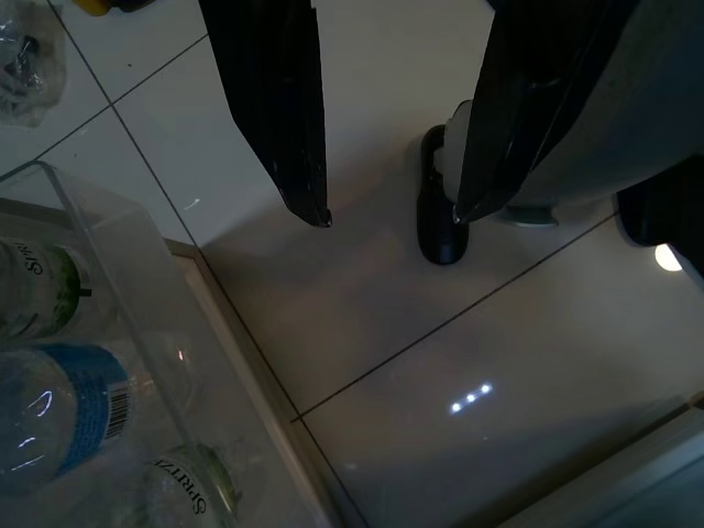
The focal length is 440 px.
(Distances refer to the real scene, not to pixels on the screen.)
Q1. Quick check: how far is point (292, 21) from point (123, 350)?
A1. 8.0 inches

Q2. Would point (180, 465) be more than 11 inches from the camera in this shot?
A2. no

Q3. Less than 10 inches between the lens and point (123, 350)?
A3. yes

